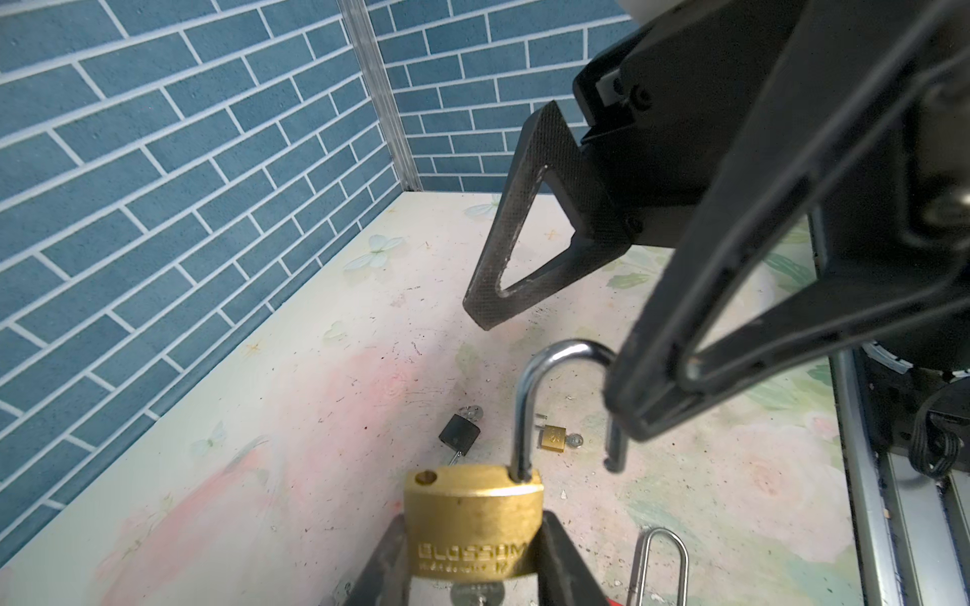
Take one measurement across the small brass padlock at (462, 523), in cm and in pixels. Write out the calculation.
Real span ≈ 3.4 cm
Endpoints: (405, 523), (541, 523)
Apparent span = 541 − 405 = 136 px
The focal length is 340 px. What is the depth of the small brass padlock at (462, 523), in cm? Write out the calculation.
Distance = focal length × real span ÷ apparent span = 340 × 3.4 ÷ 136 = 8.5 cm
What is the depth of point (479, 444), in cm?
33.4
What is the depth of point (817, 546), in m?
0.230
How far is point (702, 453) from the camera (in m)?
0.284
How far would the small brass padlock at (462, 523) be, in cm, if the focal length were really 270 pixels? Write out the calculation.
Distance = focal length × real span ÷ apparent span = 270 × 3.4 ÷ 136 = 6.8 cm
